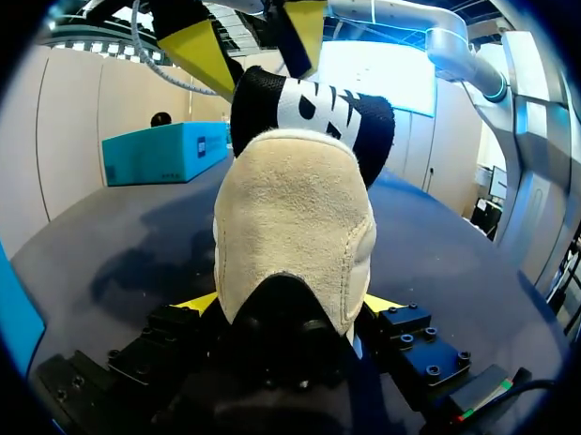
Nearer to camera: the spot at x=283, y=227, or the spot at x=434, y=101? The spot at x=283, y=227.
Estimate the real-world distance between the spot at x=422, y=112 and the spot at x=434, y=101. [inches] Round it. About 6in.
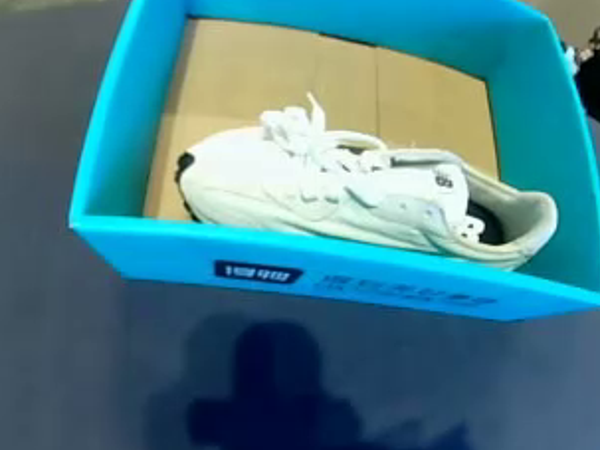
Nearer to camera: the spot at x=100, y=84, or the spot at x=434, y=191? The spot at x=434, y=191.
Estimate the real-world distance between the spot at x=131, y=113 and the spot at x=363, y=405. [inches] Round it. About 12in.
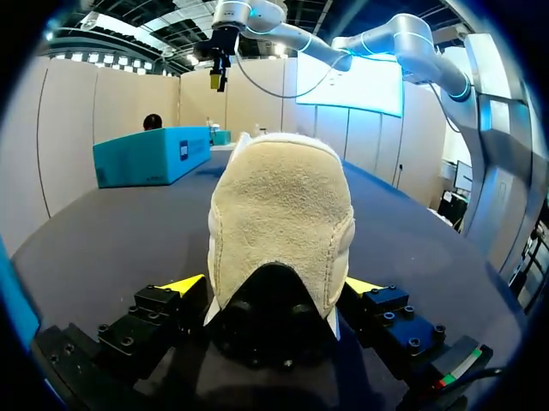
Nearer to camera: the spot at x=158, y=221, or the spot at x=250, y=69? The spot at x=158, y=221.
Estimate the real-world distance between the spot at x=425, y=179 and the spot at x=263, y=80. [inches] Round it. About 101in.
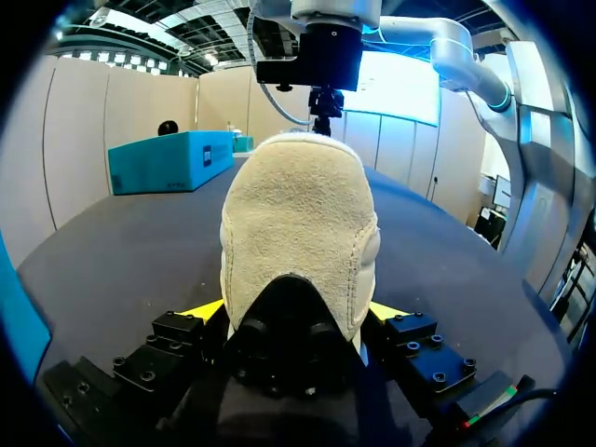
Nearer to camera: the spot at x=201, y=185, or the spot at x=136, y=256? The spot at x=136, y=256.
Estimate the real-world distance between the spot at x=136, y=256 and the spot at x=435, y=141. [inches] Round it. About 105in.
